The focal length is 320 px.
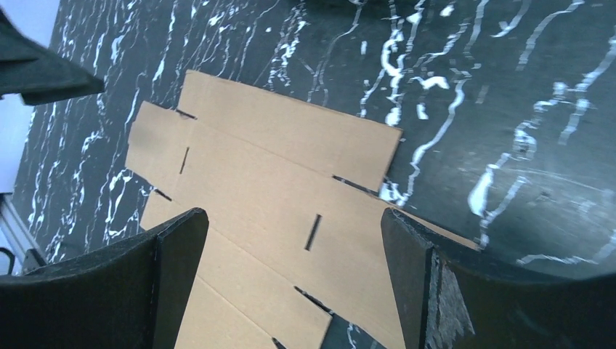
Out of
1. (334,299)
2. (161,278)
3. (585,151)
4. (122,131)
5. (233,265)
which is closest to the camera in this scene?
(161,278)

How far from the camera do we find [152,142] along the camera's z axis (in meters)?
0.367

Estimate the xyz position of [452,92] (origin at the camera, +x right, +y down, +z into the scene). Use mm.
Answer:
(92, -54, 200)

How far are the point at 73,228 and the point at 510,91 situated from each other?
0.562 meters

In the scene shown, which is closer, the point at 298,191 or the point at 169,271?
the point at 169,271

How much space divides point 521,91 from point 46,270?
0.224 metres

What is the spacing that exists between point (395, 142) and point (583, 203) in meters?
0.106

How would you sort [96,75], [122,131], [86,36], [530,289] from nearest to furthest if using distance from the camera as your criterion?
[530,289] → [122,131] → [96,75] → [86,36]

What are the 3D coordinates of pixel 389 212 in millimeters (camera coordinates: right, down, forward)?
(36, 15, 138)

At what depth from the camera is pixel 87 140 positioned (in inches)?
18.31

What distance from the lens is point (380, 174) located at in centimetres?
22.0

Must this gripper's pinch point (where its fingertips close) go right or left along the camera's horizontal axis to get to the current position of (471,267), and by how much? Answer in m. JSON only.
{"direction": "right", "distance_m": 0.047}

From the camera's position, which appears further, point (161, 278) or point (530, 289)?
point (161, 278)

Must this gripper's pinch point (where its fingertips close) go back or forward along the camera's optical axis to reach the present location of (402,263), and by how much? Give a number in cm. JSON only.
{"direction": "back", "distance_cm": 3.1}

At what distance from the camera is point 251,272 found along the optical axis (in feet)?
0.895

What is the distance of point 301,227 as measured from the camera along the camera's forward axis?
0.820 feet

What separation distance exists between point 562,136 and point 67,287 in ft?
0.715

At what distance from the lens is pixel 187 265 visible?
125 millimetres

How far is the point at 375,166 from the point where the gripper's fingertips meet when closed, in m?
0.095

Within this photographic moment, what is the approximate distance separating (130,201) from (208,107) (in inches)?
6.66

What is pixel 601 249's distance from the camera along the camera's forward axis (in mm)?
156

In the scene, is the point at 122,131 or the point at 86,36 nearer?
the point at 122,131

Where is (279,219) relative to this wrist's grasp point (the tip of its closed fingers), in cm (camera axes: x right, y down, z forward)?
(-1.7, 1.7, 11.3)

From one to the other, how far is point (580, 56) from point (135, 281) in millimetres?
230

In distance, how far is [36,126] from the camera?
0.583m

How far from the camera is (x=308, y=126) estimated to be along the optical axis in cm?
25.6

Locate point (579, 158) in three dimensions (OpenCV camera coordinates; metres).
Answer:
(0.142, -0.010, 0.163)
